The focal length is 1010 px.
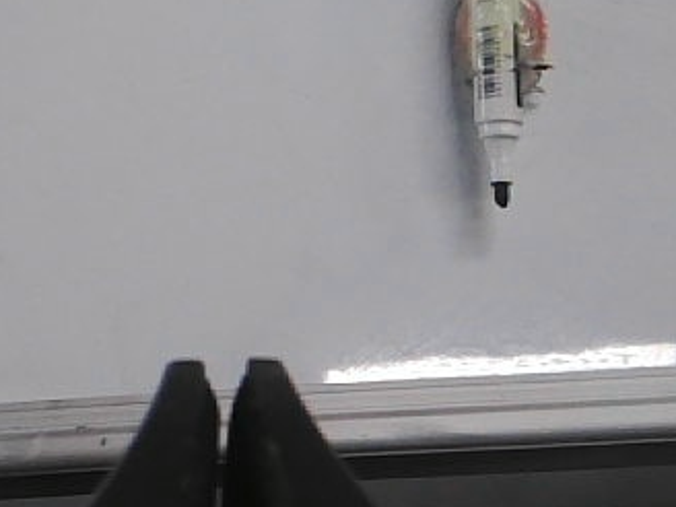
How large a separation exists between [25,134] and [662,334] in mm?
213

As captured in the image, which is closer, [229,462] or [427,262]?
[229,462]

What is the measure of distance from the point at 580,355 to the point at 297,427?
0.815 ft

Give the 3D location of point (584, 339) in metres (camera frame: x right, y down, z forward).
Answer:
(0.076, 0.026, 0.335)

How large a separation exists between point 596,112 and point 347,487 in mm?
279

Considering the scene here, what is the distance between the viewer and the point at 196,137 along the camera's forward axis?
33.3 cm

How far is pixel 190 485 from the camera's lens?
87 millimetres

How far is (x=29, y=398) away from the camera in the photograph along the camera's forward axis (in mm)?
314

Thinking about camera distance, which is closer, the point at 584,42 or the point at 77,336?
the point at 77,336

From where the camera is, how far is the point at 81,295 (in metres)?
0.321

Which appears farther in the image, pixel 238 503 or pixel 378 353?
pixel 378 353

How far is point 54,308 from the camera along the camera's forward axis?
1.048 feet

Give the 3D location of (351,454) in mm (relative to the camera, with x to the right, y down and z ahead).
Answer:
(3, 60, 319)

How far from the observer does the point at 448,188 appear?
0.338 metres

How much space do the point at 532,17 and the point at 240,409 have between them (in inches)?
10.22

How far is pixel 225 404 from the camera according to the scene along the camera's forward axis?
28.8cm

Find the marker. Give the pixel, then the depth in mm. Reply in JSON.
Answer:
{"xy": [497, 3], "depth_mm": 324}

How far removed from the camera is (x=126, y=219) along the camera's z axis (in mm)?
326
